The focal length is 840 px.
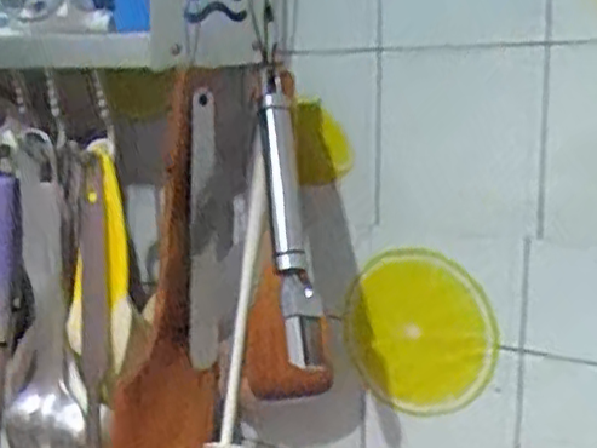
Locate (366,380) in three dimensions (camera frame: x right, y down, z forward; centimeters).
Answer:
(4.3, 10.0, 53.3)

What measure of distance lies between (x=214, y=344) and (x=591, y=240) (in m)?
0.223

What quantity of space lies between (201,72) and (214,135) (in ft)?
0.117

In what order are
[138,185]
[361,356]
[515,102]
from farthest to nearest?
[138,185] > [361,356] > [515,102]

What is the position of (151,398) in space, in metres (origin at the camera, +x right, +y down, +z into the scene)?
(-0.086, 0.103, 0.489)

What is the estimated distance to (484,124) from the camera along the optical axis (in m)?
0.478

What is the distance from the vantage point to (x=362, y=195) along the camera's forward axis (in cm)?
52.0

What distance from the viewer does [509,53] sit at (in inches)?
18.37

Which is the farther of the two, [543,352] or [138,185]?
[138,185]

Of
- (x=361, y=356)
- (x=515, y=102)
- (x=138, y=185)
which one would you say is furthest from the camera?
(x=138, y=185)

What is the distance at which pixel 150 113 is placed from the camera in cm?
51.3

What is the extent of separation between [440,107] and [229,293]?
0.548 feet

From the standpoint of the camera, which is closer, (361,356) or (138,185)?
(361,356)

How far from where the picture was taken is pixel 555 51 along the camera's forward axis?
0.451 metres

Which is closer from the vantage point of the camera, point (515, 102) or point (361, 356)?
point (515, 102)

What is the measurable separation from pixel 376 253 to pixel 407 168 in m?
0.056

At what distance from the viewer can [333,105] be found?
0.544 metres

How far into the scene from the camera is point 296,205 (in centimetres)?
48.8

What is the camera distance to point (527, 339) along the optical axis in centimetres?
47.5

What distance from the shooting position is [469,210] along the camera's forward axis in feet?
1.604

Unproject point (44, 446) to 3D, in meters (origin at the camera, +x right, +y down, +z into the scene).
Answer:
(-0.159, 0.139, 0.520)

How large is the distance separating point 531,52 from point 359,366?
0.716 feet

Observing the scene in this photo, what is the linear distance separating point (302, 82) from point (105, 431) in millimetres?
250
